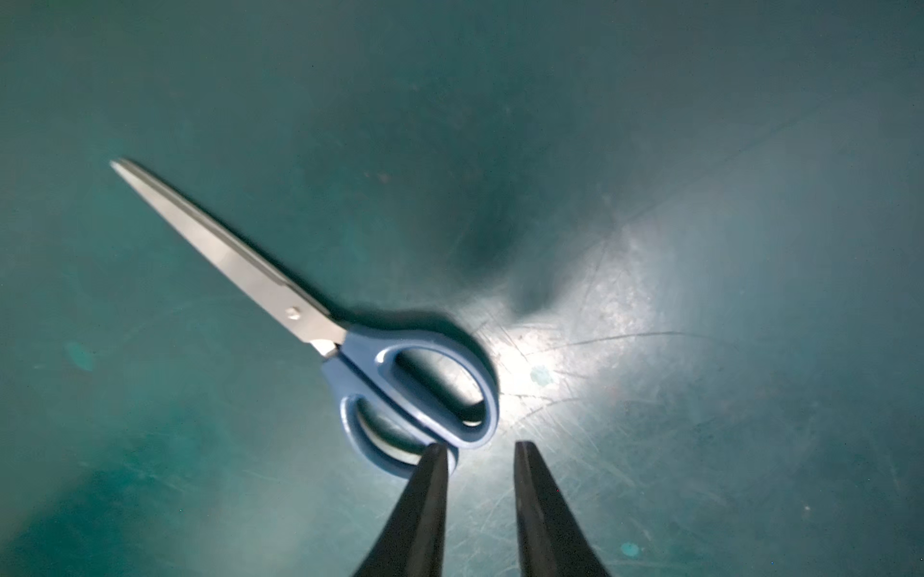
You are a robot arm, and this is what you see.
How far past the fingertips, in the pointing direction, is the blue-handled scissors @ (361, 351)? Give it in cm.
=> 4 cm.
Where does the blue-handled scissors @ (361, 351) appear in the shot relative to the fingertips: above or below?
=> Above.
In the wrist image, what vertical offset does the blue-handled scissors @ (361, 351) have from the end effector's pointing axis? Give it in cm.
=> Up 1 cm.
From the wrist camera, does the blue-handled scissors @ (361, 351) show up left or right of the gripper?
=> Left.
